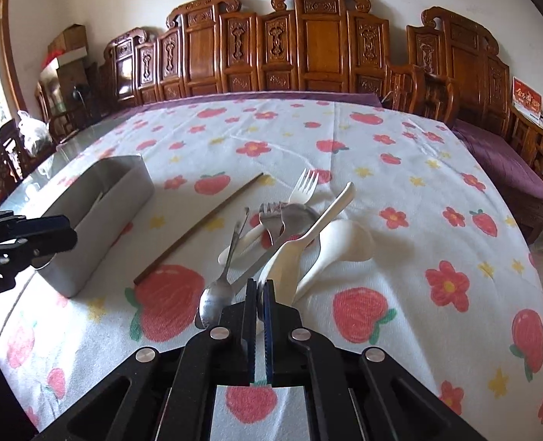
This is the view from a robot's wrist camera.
Q1. Give me the range from the camera to the spot at (292,225).
A1. ~22.1 cm

Q2. Could you estimate how far the spot at (360,335) is from the camera?
A2. ~15.4 cm

Q3. i need the depth for the spot at (155,328)
A3. ~16.4 cm

Q4. Is the distance from the camera to the spot at (382,369) smaller than the distance from the camera to the spot at (363,308)? Reply YES or NO.
A4. YES

Q5. Is the spot at (181,214) at a shallower depth than the spot at (63,152)? Reply YES or NO.
A5. YES

Q6. How far is it from the spot at (360,335) over to the spot at (292,225)?
A6. ~11.6 cm

